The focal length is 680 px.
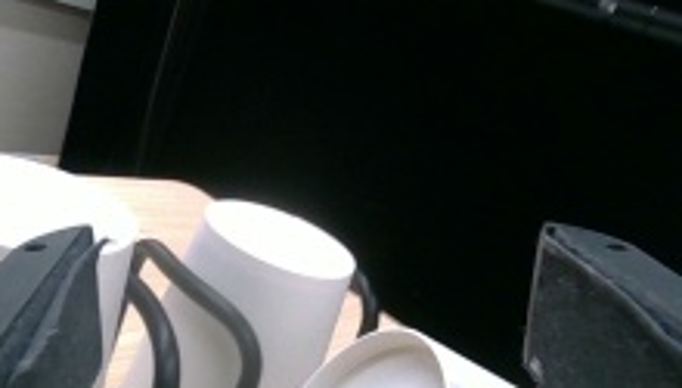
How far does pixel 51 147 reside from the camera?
1.811 metres

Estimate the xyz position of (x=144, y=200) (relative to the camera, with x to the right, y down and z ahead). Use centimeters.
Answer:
(-19.1, 0.6, 63.2)

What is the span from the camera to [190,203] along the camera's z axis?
2.240 ft

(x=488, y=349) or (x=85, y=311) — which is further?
(x=488, y=349)

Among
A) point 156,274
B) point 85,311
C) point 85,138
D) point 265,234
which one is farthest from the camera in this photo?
point 85,138

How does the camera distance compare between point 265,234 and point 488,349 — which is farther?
point 488,349

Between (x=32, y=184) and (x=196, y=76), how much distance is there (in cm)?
151.8

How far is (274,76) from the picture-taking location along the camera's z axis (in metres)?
1.518

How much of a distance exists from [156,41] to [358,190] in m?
0.615

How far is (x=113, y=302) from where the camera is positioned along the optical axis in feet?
0.503

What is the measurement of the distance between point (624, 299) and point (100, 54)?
5.082 ft

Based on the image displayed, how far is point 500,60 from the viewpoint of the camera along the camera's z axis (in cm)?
124.0

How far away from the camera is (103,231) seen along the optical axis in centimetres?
15.3

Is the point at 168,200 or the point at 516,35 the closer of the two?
the point at 168,200

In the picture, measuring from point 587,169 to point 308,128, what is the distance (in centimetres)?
56.6

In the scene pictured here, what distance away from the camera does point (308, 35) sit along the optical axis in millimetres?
1475

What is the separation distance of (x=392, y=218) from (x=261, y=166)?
349 millimetres

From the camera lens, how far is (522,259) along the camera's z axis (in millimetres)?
1193

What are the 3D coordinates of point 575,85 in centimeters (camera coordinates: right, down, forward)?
(37.6, -17.6, 117.2)

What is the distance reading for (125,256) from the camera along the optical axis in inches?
5.93

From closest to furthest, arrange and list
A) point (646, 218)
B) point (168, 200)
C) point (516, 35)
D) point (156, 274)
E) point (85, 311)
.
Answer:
point (85, 311) < point (156, 274) < point (168, 200) < point (646, 218) < point (516, 35)

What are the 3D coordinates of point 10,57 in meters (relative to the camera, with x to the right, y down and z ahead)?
(-0.827, -0.344, 1.604)
